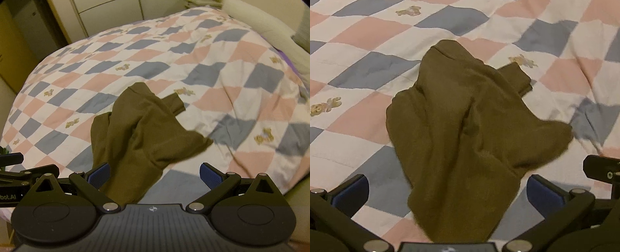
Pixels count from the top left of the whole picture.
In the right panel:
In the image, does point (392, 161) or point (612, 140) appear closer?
point (392, 161)

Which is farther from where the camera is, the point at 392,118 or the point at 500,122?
the point at 500,122

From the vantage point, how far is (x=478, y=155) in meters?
0.409

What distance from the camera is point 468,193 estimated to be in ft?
1.293

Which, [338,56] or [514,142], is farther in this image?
[338,56]

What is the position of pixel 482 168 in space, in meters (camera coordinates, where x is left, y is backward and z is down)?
(-0.030, -0.403, 0.071)

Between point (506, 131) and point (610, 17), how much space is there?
48.2 centimetres

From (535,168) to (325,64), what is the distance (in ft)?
1.761

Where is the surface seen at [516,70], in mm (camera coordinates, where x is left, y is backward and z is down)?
(-118, -541, -127)

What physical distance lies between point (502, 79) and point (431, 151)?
0.230 meters

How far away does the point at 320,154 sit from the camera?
1.361 feet

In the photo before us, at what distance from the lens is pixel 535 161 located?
43.5 cm

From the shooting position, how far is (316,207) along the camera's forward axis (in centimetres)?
7.5

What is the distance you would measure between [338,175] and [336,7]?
0.551 m

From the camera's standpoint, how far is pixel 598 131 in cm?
51.0

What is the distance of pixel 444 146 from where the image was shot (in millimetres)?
391

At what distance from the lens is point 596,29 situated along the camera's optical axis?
0.575 m
